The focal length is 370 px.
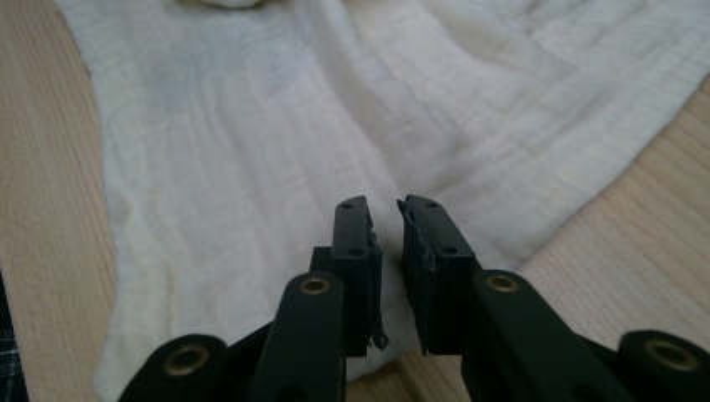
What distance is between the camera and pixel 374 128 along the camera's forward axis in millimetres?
131

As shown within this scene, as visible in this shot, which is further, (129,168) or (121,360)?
(129,168)

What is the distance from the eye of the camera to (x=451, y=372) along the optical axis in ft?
0.325

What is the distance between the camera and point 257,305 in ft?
0.356

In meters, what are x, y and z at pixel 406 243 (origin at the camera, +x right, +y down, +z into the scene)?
(0.012, 0.010, 0.088)

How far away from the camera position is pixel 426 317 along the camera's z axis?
7.1 centimetres

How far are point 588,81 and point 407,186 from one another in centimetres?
8.1

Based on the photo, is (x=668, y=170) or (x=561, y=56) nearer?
(x=668, y=170)

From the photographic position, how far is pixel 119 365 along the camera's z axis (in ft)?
0.341

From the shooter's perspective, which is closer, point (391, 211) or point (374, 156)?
point (391, 211)

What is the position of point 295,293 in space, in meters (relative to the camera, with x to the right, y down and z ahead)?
(-0.010, 0.016, 0.062)

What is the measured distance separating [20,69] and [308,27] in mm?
121

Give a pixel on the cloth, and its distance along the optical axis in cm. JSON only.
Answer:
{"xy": [277, 151], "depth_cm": 12.9}

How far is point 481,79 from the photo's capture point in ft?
0.451

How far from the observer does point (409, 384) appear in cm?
9.9

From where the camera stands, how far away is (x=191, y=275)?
0.113m

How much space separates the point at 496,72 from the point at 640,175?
0.060m

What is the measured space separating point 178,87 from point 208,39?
0.027 metres
